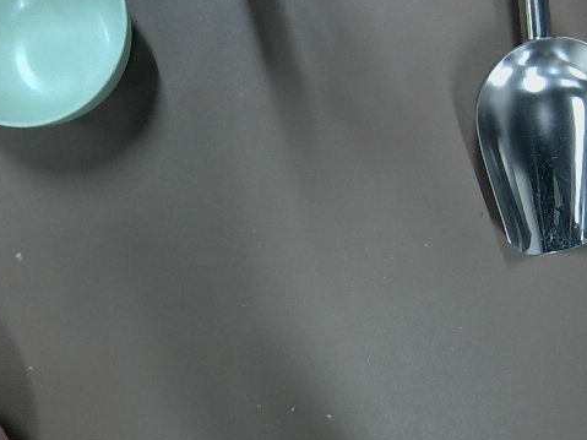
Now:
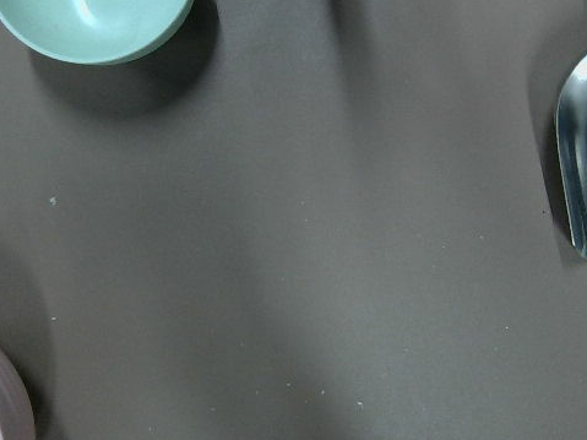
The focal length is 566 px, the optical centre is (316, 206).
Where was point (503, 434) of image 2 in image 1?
[469, 430]
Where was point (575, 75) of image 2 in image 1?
[490, 84]
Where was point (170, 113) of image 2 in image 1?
[121, 161]
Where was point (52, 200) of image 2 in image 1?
[18, 256]
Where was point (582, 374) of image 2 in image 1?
[537, 364]
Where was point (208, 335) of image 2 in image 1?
[179, 367]
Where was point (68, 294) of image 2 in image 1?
[42, 344]
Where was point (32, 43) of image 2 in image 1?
out of view
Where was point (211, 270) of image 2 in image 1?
[175, 305]
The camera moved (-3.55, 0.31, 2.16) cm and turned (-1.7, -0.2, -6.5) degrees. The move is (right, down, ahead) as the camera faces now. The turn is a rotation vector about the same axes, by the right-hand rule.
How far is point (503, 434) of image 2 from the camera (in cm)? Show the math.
Same point in image 1: (469, 430)
Lens distortion: small
Without the rotation = (469, 430) rotated by (1.7, 0.2, 6.5) degrees = (444, 427)
Parallax in x = 444 - 503 = -59 px
Pixels from centre = 444 - 316 = 128 px
Depth = (focal length · move right - pixels from centre · move ahead) / parallax = (566 · (-3.55) - 128 · 2.16) / (-59) = (-2009.3 - 276.48) / (-59) = -2285.78 / (-59) = 38.7 cm
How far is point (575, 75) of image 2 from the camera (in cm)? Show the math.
Same point in image 1: (490, 84)
Lens distortion: small
Without the rotation = (490, 84) rotated by (1.7, 0.2, 6.5) degrees = (507, 87)
Parallax in x = 507 - 575 = -68 px
Pixels from centre = 507 - 316 = 191 px
Depth = (focal length · move right - pixels from centre · move ahead) / parallax = (566 · (-3.55) - 191 · 2.16) / (-68) = (-2009.3 - 412.56) / (-68) = -2421.86 / (-68) = 35.6 cm
